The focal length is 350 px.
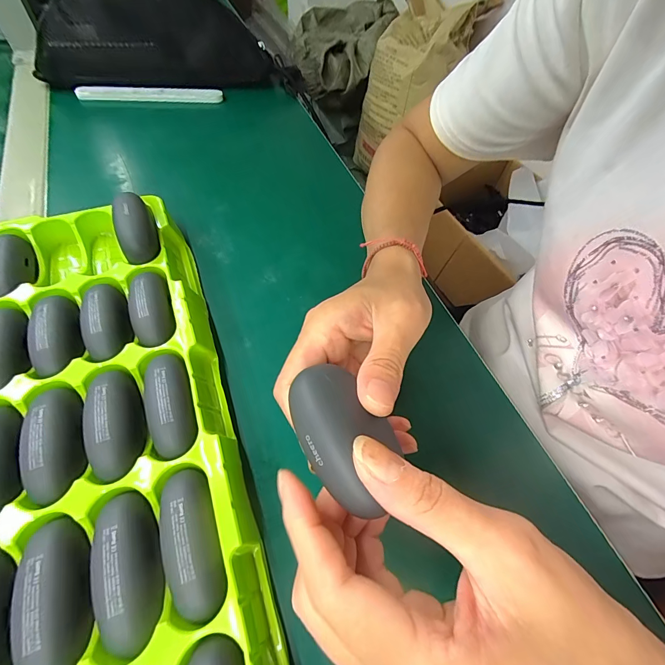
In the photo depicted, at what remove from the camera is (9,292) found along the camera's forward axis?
0.789ft

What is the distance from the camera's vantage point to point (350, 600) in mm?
108

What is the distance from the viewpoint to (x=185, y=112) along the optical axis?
448mm

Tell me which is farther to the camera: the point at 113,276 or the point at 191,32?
the point at 191,32

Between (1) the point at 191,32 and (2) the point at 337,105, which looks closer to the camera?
(1) the point at 191,32

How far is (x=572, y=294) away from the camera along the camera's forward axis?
0.248 meters

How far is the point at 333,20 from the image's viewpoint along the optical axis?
1.329 m

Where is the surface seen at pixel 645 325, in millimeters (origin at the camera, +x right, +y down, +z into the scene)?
(187, -4, 208)

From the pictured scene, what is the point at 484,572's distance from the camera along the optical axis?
0.115 m

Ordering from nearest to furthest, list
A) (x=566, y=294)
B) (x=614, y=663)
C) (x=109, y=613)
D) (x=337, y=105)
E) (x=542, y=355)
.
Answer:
(x=614, y=663)
(x=109, y=613)
(x=566, y=294)
(x=542, y=355)
(x=337, y=105)

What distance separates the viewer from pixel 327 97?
4.275 feet

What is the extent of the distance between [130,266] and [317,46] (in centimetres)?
137.2

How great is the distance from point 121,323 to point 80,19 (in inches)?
17.14

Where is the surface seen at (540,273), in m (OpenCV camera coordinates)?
(0.165, -0.047, 0.277)

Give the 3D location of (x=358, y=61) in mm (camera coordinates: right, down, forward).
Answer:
(86, -904, 1166)

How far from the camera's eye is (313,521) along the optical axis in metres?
0.127

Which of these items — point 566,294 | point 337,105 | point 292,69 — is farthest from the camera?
point 337,105

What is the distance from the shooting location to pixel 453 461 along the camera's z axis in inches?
9.44

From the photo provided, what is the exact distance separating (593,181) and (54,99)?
608 millimetres

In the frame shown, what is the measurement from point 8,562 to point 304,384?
165 millimetres

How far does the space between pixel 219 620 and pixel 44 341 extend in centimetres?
18.8

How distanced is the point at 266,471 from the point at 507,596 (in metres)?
0.142

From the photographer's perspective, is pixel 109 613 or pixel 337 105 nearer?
pixel 109 613
